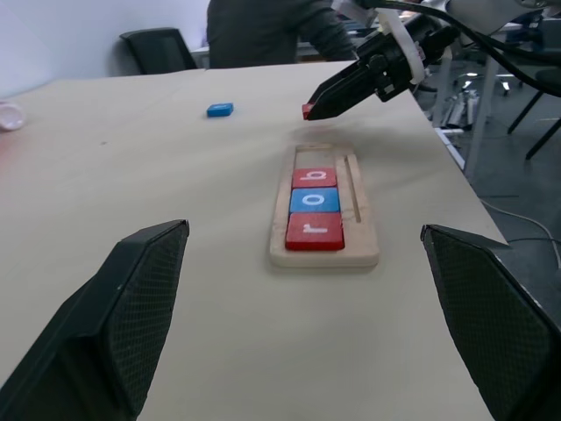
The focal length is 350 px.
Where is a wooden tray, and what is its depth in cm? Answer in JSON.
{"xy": [364, 230], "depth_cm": 20.0}
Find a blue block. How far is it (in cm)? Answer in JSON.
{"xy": [220, 109], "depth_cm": 43.5}
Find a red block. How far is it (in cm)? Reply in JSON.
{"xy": [307, 110], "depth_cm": 34.7}
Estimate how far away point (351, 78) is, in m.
0.311
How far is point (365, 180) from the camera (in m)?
0.264
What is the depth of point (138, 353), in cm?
6.8
